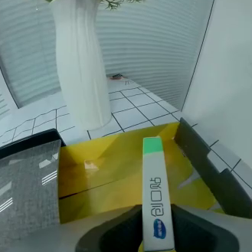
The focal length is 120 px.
[INFO] the open box at <103, 172> distance from viewpoint: 169 mm
[INFO] direct distance point <116, 168>–the open box at <103, 172>: 21 mm
[INFO] camera depth of point <122, 139>: 180 mm
[INFO] farther object (point <89, 215> | point <169, 90>): point <169, 90>
[INFO] point <126, 203> distance from viewpoint: 131 mm
